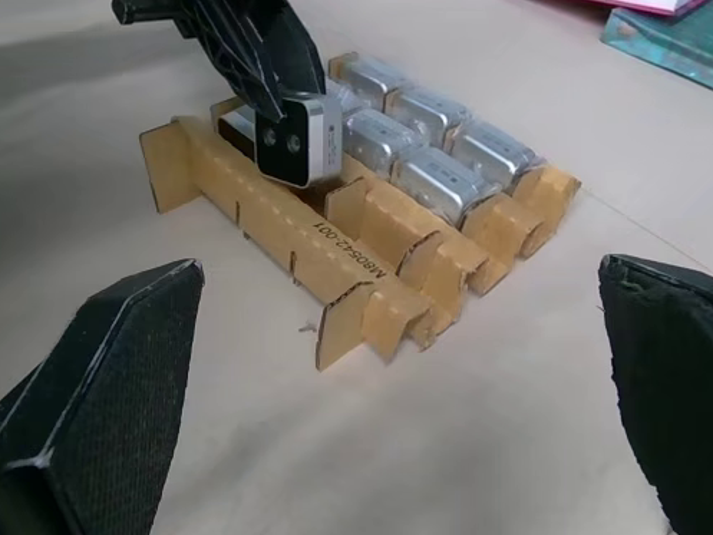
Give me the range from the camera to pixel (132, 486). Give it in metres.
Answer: 0.071 metres.
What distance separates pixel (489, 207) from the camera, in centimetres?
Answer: 27.9 centimetres.
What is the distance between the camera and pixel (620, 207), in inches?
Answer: 13.9 inches.
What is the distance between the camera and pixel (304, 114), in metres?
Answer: 0.245 metres.
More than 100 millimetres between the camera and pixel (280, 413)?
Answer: Yes.
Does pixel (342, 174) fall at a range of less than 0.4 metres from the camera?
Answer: Yes.
